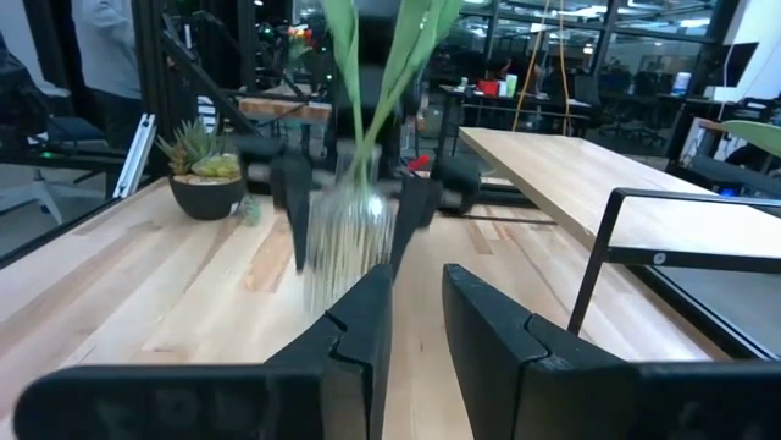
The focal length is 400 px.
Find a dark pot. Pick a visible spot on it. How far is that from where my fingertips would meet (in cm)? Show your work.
Where the fingertips would meet: at (427, 284), depth: about 10.9 cm
Dark pot: at (208, 201), depth: about 52.1 cm
Forward = object depth - fingertip depth = 52.1 - 10.9 = 41.2 cm
Right of the fingertips: about -24.9 cm
Down from the fingertips: about -3.9 cm
Distance = sqrt(forward^2 + right^2 + down^2) = sqrt(41.2^2 + (-24.9)^2 + (-3.9)^2) = 48.3 cm
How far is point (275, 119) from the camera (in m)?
1.591
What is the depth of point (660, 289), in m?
0.478
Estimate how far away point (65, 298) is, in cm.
35.7
